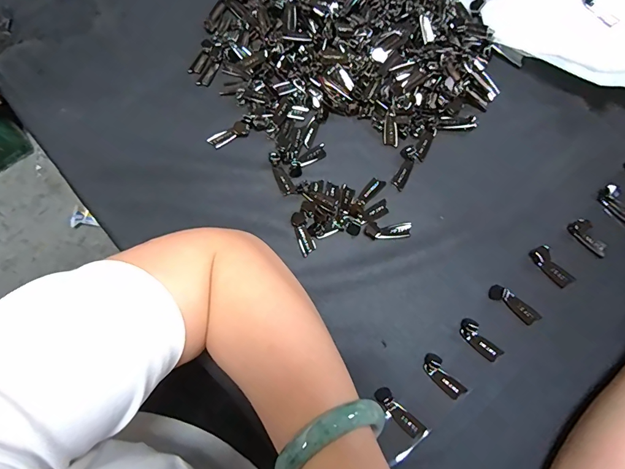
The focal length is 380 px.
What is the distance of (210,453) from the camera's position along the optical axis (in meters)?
0.36

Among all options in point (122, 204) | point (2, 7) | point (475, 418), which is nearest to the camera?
point (475, 418)

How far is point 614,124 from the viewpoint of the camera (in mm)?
350

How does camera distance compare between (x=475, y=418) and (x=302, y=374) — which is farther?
(x=475, y=418)

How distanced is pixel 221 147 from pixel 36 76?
20.0 centimetres

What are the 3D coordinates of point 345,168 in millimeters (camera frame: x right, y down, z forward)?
(30, -59, 342)

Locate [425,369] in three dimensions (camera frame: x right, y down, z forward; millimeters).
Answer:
(88, 105, 299)

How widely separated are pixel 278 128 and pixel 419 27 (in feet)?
0.54

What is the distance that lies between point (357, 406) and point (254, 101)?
27.9 cm

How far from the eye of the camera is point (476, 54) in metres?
0.36

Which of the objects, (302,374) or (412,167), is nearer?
(302,374)

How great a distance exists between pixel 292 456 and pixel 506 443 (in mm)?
192

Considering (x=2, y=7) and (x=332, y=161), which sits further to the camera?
(x=2, y=7)

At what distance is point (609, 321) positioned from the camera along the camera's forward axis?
0.31 metres

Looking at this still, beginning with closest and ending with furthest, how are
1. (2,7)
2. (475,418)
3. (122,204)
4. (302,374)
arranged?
(302,374) < (475,418) < (122,204) < (2,7)

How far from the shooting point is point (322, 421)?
18.5 cm

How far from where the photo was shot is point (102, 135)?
13.87 inches

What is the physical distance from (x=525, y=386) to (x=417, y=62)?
290 mm

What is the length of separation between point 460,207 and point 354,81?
149 millimetres

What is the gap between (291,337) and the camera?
21.0cm

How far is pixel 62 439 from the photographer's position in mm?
164

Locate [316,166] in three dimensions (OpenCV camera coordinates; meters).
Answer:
(0.003, -0.061, 0.343)

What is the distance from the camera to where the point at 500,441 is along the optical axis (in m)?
0.29
